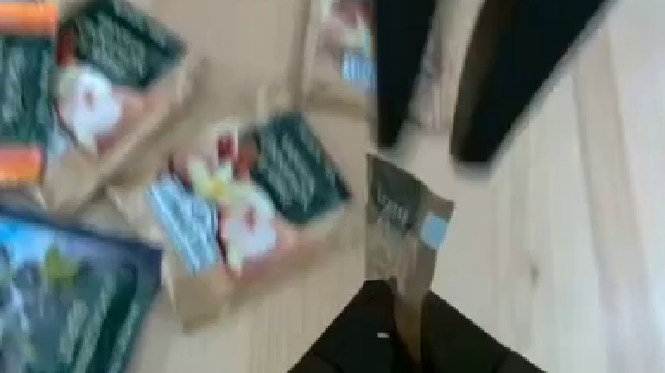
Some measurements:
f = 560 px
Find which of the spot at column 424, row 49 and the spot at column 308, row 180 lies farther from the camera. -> spot at column 308, row 180
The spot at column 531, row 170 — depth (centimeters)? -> 24.3
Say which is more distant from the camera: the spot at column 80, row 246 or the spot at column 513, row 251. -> spot at column 513, row 251
